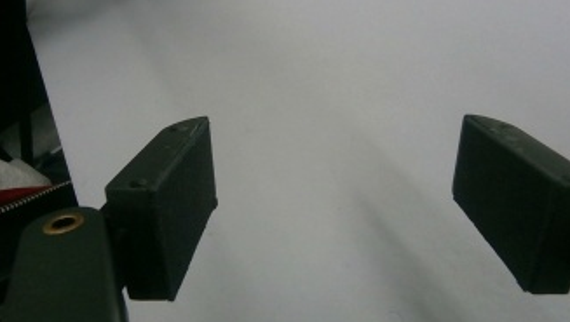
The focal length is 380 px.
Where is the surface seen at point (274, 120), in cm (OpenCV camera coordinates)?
(-0.6, -2.3, 21.3)

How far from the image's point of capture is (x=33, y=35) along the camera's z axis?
1.191ft

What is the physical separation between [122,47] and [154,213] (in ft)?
0.898

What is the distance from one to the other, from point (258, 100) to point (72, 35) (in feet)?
0.720

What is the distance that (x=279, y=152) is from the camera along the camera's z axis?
7.88 inches

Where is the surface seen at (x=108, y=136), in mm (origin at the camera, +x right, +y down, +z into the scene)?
(-113, -16, 251)

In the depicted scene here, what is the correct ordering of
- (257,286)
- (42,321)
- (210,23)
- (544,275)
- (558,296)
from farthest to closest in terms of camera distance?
(210,23)
(257,286)
(558,296)
(544,275)
(42,321)

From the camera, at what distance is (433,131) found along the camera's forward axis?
177 mm

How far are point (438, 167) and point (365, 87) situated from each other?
0.063 metres

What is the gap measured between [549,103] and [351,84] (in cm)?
9.7

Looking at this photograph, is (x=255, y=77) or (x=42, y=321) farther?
(x=255, y=77)

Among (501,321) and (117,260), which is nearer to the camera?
(117,260)

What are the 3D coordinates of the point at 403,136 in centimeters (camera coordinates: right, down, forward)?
(5.8, -1.2, 18.1)

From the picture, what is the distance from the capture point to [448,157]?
16.8 centimetres

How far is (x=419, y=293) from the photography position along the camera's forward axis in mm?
143

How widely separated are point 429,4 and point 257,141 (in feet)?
0.443

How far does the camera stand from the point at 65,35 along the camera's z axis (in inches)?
13.57

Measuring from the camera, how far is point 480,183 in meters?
0.092

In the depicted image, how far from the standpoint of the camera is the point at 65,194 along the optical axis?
0.786 feet

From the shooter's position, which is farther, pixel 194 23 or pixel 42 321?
pixel 194 23

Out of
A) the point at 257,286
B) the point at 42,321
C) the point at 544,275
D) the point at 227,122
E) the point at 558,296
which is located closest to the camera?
the point at 42,321

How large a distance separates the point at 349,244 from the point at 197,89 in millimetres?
146

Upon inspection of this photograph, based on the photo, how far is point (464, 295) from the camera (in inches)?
5.40
